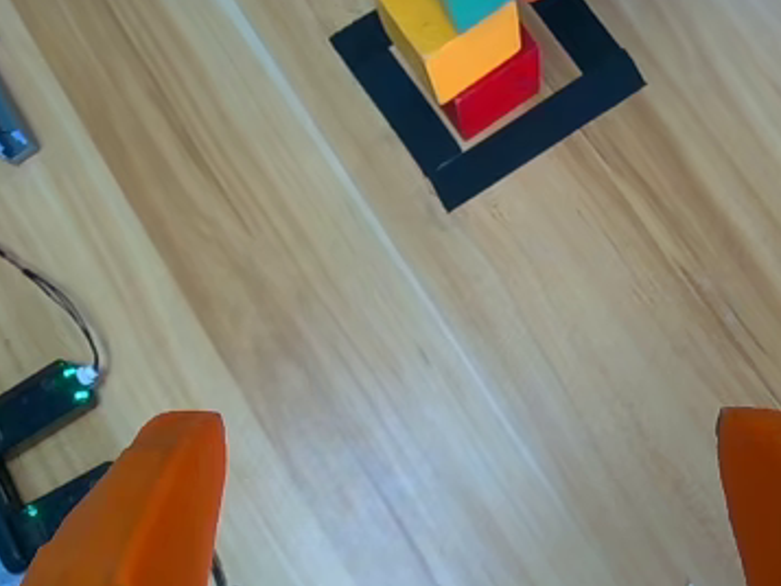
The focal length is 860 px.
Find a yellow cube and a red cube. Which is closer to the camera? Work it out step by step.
Yellow cube: pixel (447, 57), depth: about 31.4 cm
Red cube: pixel (515, 79), depth: about 35.4 cm
Compare the depths: 31.4 < 35.4
Closer to the camera: yellow cube
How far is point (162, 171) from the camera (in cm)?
39.4
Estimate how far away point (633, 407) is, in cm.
35.5
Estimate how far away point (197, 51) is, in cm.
39.9
